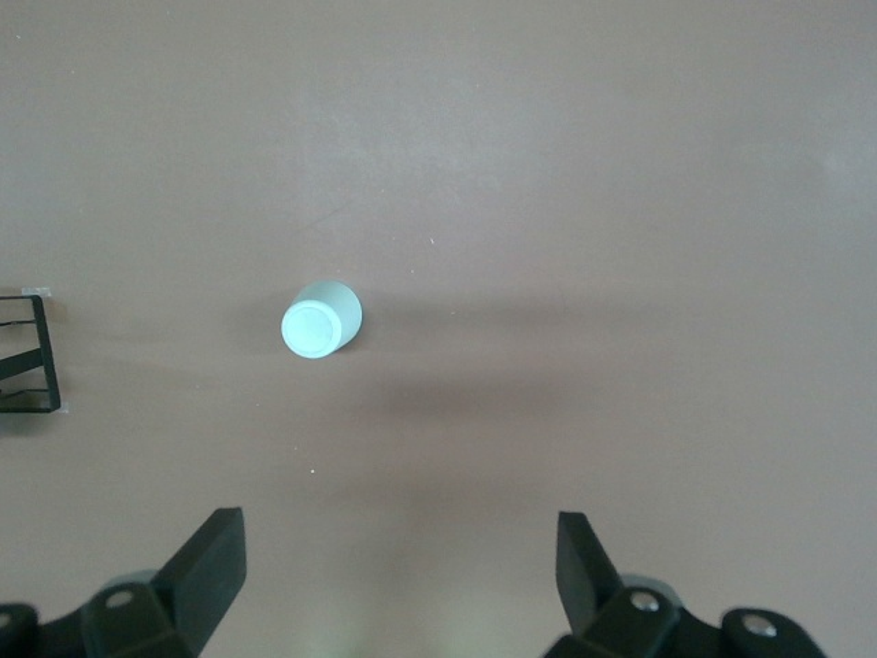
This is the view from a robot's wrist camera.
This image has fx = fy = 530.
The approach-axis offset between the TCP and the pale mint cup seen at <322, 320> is 0.332 m.
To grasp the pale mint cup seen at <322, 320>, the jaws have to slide left.
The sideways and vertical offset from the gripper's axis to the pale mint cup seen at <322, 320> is 0.096 m to the left and 0.032 m up.
